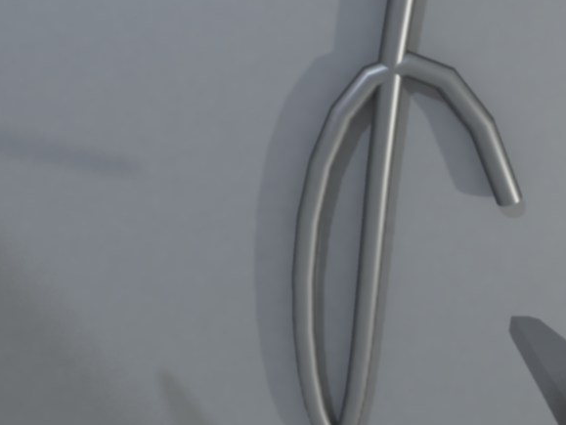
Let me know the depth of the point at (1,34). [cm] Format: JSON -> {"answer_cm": 13.4}
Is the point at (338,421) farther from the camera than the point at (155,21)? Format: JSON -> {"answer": true}
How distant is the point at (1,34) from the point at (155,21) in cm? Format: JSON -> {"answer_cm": 3.5}
